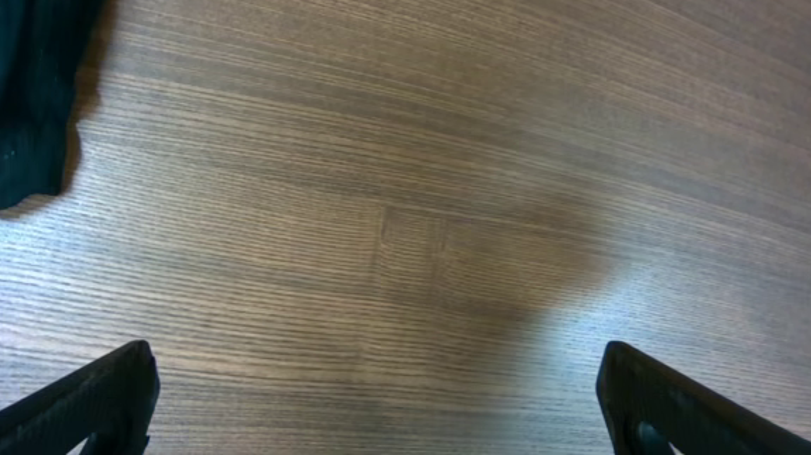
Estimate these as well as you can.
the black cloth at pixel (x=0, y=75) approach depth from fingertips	0.10 m
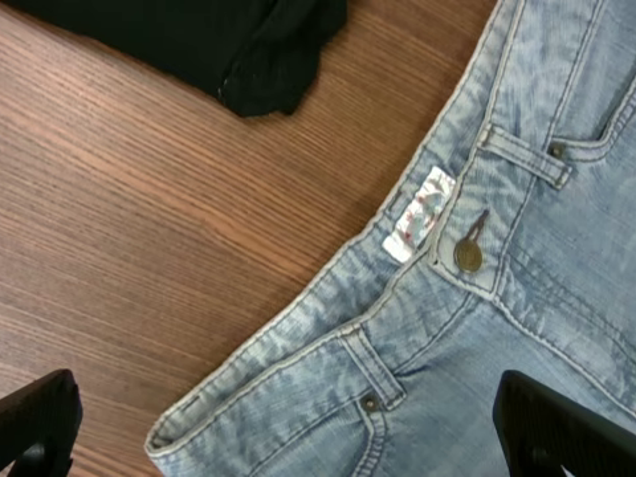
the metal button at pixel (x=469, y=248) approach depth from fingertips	0.13 m
